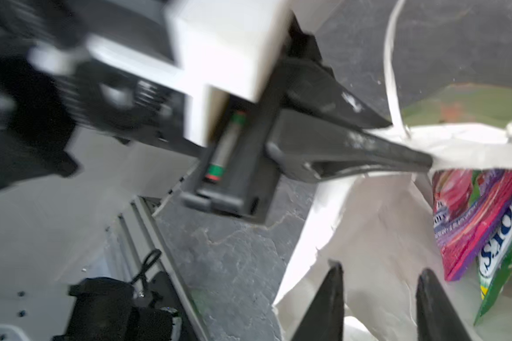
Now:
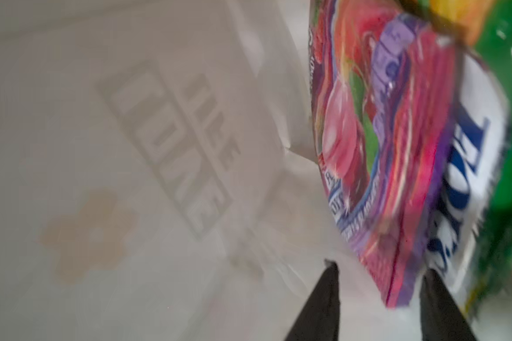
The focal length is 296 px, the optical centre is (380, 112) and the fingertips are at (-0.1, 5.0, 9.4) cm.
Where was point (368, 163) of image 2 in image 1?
[469, 202]
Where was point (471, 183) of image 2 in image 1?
out of view
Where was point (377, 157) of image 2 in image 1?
[476, 200]
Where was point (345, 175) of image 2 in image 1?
[451, 205]
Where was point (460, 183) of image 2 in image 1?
[507, 222]
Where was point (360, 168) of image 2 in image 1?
[463, 203]
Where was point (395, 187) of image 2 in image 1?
[479, 214]
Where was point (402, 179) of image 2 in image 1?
[484, 212]
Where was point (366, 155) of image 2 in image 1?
[469, 198]
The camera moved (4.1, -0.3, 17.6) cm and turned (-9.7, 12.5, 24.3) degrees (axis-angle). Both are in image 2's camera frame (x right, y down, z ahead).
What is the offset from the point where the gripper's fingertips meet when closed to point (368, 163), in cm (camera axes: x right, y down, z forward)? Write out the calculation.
In image 1: (469, 202)
Lens distortion: small, but non-square pixels can throw off triangulation
Depth by eye ≈ 11.0 cm
Right of the camera = (x - centre x) × depth / focal length = (368 - 380) × 11.0 / 296 = -0.4 cm
Down from the camera = (y - centre y) × depth / focal length = (163 - 112) × 11.0 / 296 = 1.9 cm
Offset = (right, down, depth) - fingertips = (-0.4, 1.9, 11.0) - (-0.1, 5.0, 9.4) = (-0.3, -3.1, 1.6) cm
Is that point where the fingertips would close? no
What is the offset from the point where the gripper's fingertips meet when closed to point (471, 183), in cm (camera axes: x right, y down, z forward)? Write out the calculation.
In image 1: out of view, so can't triangulate
Depth by eye ≈ 8.2 cm
Right of the camera = (x - centre x) × depth / focal length = (471 - 380) × 8.2 / 296 = 2.5 cm
Down from the camera = (y - centre y) × depth / focal length = (183 - 112) × 8.2 / 296 = 2.0 cm
Offset = (right, down, depth) - fingertips = (2.5, 2.0, 8.2) - (-0.1, 5.0, 9.4) = (2.6, -3.0, -1.2) cm
Is that point where the fingertips would close? no
